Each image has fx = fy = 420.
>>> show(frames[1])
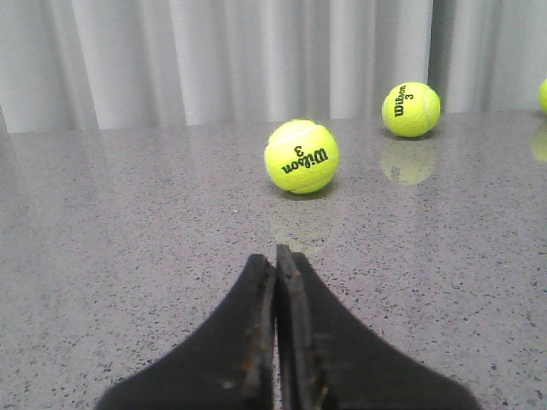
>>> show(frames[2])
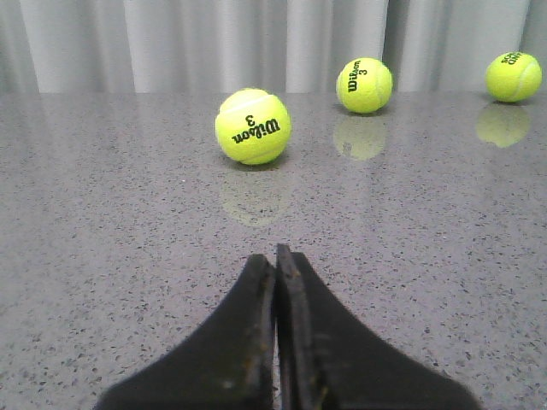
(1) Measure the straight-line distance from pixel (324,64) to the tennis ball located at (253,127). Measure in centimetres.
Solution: 32.8 centimeters
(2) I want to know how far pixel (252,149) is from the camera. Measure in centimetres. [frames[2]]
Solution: 35.7 centimeters
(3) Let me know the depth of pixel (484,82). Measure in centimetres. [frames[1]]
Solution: 63.0 centimeters
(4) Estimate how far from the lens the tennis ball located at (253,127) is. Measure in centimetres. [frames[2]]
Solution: 35.1 centimeters
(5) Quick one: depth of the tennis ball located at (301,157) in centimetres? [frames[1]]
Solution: 35.8 centimeters
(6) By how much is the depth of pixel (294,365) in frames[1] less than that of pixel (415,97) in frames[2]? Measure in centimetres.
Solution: 53.3 centimeters
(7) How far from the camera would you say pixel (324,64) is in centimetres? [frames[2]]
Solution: 63.5 centimeters
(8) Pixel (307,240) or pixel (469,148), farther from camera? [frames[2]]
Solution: pixel (469,148)
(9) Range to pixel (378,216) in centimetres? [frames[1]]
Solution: 34.2 centimeters
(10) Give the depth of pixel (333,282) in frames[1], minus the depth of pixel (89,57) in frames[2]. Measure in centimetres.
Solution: -35.1 centimeters
